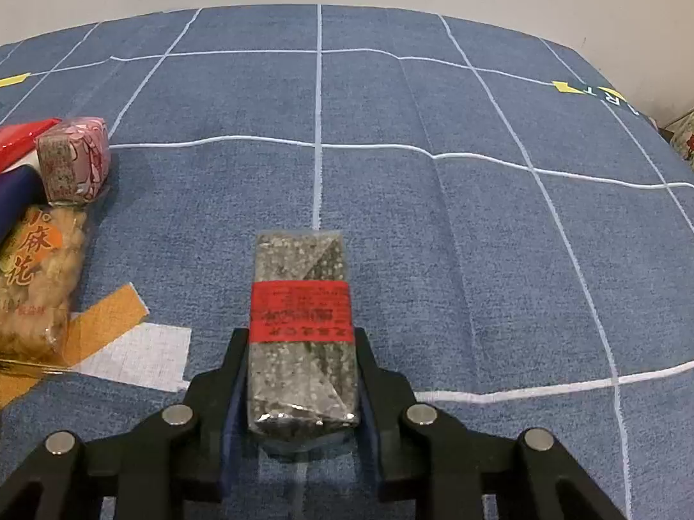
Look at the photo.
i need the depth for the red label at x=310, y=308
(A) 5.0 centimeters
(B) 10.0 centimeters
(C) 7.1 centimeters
(B) 10.0 centimeters
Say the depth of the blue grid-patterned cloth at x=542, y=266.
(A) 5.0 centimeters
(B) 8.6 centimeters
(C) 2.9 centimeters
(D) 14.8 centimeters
(D) 14.8 centimeters
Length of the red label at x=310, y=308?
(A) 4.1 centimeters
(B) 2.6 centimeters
(B) 2.6 centimeters
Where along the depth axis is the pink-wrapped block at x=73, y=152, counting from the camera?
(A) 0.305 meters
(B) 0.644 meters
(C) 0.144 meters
(C) 0.144 meters
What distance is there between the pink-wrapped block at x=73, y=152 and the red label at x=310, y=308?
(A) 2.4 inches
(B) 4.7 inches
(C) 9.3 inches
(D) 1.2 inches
(B) 4.7 inches
